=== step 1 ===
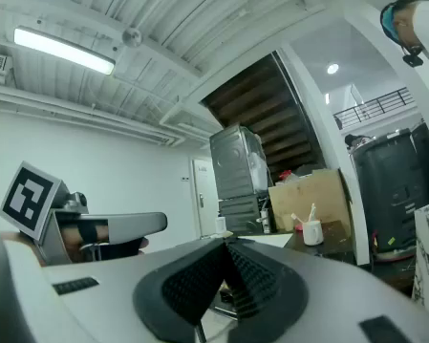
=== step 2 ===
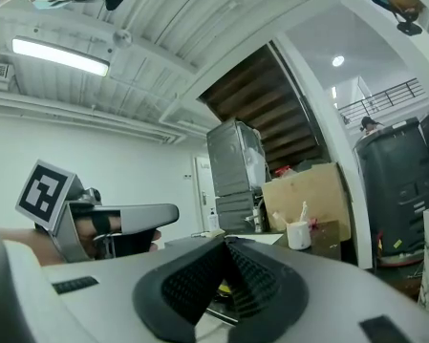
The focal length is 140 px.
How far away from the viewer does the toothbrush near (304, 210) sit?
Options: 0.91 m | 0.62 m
0.62 m
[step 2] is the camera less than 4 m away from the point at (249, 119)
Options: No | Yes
Yes
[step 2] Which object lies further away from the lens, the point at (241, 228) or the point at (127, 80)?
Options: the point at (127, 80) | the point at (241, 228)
the point at (127, 80)
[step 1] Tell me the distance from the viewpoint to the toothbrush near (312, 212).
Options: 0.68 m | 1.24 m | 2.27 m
0.68 m
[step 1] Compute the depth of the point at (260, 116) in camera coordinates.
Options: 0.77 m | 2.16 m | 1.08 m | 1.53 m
2.16 m
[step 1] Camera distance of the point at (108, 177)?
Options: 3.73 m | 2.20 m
2.20 m
